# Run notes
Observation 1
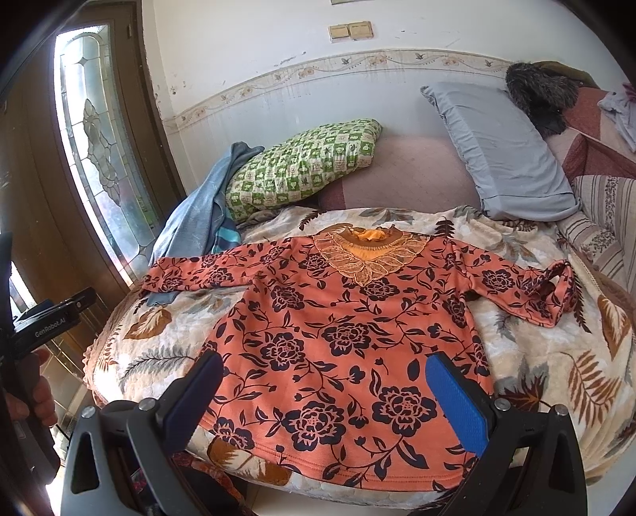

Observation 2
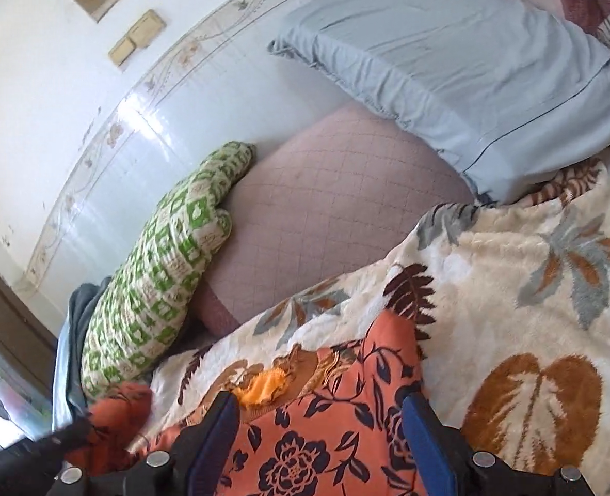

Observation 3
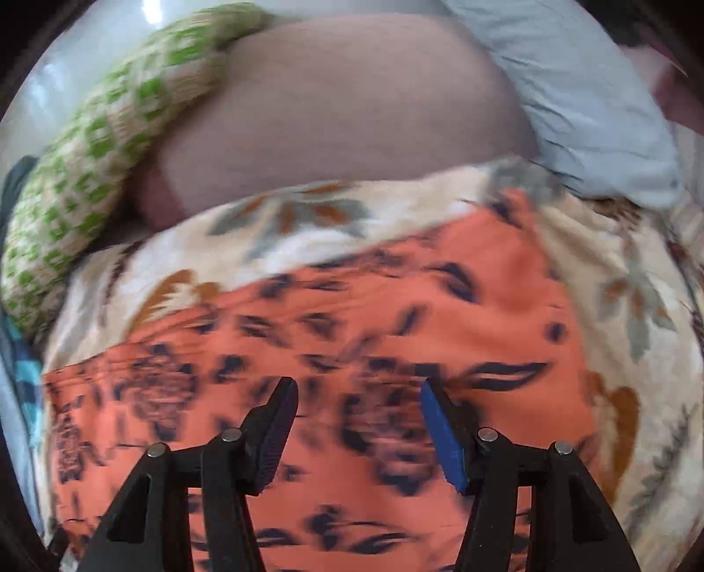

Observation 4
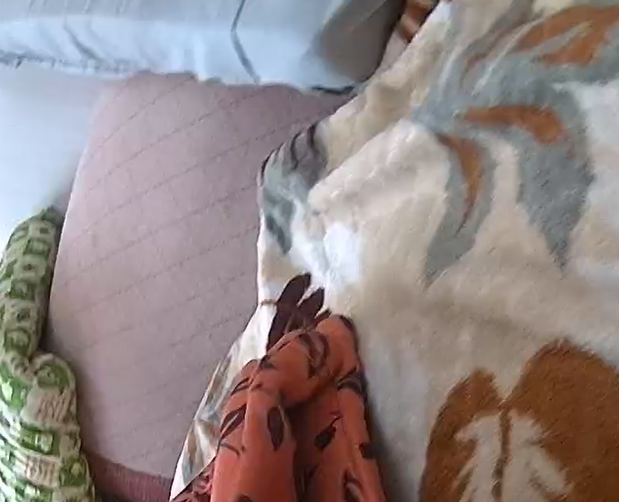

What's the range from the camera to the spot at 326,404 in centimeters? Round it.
The spot at 326,404 appears at a camera distance of 23 cm.
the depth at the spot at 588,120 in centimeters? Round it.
Relative to the camera, the spot at 588,120 sits at a depth of 17 cm.
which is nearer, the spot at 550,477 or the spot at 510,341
In this photo, of the spot at 550,477 and the spot at 510,341, the one closer to the camera is the spot at 550,477.
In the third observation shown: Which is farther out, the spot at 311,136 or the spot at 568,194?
Of the spot at 311,136 and the spot at 568,194, the one with the larger depth is the spot at 311,136.
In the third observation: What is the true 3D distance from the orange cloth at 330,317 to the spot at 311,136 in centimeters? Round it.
distance from the orange cloth at 330,317 to the spot at 311,136 is roughly 21 cm
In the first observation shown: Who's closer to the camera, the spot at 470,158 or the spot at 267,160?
Between the spot at 267,160 and the spot at 470,158, the nearer to the camera turns out to be the spot at 470,158.
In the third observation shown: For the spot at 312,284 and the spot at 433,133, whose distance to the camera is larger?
From the camera's viewpoint, the farther of the spot at 312,284 and the spot at 433,133 is the spot at 433,133.
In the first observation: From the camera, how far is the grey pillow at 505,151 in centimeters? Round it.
Measured from the camera, the grey pillow at 505,151 is 48 cm away.
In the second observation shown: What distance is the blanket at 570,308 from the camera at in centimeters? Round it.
The distance between the lens and the blanket at 570,308 is 19 cm.
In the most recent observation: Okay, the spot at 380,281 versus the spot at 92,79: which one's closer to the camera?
Of the spot at 380,281 and the spot at 92,79, nearest the camera position is the spot at 380,281.
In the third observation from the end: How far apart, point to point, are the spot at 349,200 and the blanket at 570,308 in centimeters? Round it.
Taking depth into account, the spot at 349,200 and the blanket at 570,308 are 33 cm apart.
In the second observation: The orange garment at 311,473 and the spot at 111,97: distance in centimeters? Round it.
The real-world distance between the orange garment at 311,473 and the spot at 111,97 is approximately 96 cm.
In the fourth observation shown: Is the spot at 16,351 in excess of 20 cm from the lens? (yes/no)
Yes.
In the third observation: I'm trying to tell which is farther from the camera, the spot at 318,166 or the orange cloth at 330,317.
In terms of distance to the camera, between the spot at 318,166 and the orange cloth at 330,317 the larger belongs to the spot at 318,166.
